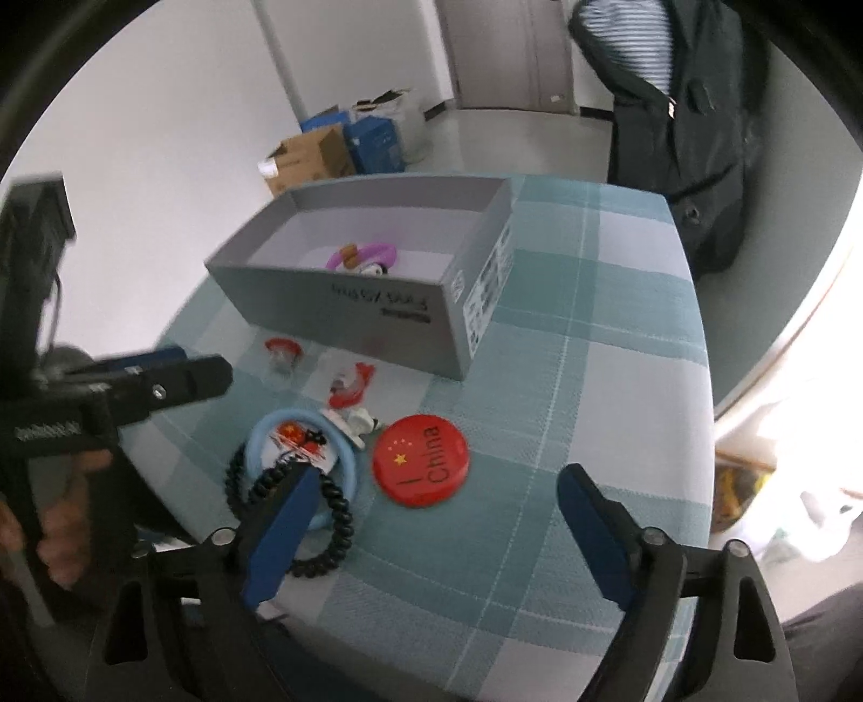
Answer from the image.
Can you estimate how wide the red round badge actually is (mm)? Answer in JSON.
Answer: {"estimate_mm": 41}
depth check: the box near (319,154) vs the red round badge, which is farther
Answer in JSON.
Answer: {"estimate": "box"}
